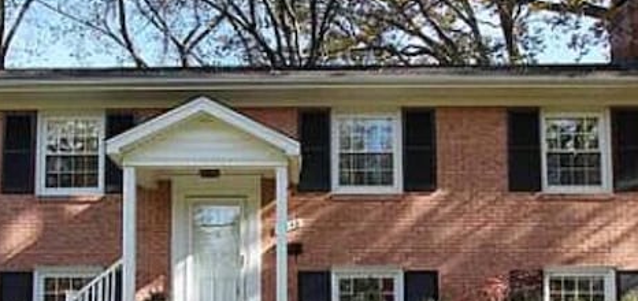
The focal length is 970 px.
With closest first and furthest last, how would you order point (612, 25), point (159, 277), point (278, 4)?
point (159, 277) < point (612, 25) < point (278, 4)

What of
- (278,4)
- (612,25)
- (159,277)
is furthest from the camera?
(278,4)

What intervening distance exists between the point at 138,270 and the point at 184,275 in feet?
2.23

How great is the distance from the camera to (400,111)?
15.0m

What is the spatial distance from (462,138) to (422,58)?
1365 cm

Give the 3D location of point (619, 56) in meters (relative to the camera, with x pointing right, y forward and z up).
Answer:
(5.22, 17.10, 1.62)

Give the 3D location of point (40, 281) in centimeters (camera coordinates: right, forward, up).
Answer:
(-420, 1443, -197)

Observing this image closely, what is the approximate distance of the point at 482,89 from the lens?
14.6 m

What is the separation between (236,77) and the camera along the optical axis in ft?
48.0

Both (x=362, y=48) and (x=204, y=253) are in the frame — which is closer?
(x=204, y=253)

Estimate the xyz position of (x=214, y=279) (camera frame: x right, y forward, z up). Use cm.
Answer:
(-159, 1457, -196)

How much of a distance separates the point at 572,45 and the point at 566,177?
46.1 ft

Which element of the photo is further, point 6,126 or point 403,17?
point 403,17

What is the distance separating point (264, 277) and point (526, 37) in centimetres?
1582

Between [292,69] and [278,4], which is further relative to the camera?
[278,4]

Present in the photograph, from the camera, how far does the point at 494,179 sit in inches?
584

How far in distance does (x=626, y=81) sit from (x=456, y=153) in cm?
268

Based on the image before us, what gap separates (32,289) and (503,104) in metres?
7.67

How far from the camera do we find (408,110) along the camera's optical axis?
14954 millimetres

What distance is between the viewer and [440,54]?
2756 centimetres

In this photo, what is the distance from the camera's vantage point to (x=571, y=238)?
1464cm

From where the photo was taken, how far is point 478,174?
14.8 meters

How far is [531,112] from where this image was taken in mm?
14976
